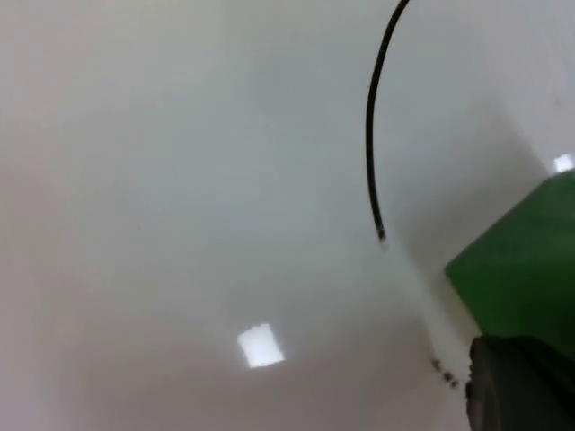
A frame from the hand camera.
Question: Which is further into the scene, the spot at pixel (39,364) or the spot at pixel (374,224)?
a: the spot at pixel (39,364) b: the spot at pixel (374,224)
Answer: b: the spot at pixel (374,224)

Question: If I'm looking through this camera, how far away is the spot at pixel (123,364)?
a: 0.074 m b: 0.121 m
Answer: b: 0.121 m

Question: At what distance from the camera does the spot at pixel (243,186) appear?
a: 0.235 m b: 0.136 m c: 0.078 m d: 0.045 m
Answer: b: 0.136 m

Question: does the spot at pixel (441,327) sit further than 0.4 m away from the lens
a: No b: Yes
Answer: a: No

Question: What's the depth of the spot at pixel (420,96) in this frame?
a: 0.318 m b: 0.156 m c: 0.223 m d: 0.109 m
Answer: b: 0.156 m

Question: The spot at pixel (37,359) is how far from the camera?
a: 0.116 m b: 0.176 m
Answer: a: 0.116 m

